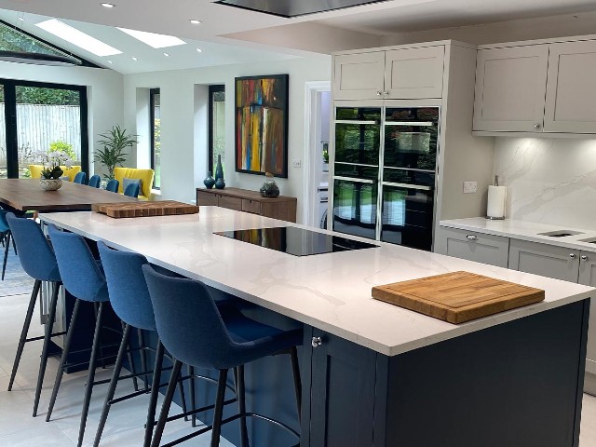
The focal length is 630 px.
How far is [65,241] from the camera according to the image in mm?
3080

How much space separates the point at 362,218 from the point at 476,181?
39.6 inches

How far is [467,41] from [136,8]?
9.00 feet

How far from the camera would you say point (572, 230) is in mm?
4598

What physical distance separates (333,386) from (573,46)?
318 centimetres

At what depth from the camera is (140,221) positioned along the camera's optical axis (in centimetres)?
394

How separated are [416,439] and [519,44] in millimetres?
3373

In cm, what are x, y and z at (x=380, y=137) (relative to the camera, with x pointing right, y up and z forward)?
(68, 71, 523)

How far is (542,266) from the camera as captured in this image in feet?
13.6

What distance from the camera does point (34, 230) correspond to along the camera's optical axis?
11.2 ft

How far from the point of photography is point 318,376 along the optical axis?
2.13 meters

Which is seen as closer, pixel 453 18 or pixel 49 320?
pixel 49 320

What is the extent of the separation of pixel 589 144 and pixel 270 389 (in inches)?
119

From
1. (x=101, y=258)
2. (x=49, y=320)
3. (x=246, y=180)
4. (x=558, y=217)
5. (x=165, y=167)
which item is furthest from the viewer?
(x=165, y=167)

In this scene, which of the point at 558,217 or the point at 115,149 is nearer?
the point at 558,217

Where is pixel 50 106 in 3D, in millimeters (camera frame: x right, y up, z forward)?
(-4179, 1975, 10719)

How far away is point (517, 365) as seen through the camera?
2350 mm

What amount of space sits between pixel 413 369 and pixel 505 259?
2.65 m

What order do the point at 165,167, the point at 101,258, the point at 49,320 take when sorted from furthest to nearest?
the point at 165,167 > the point at 49,320 > the point at 101,258

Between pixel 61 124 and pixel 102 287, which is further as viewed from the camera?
pixel 61 124

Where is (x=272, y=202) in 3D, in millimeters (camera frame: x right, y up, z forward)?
(-289, 237, 7160)

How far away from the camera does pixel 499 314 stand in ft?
7.09

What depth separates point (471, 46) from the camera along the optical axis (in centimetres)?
480
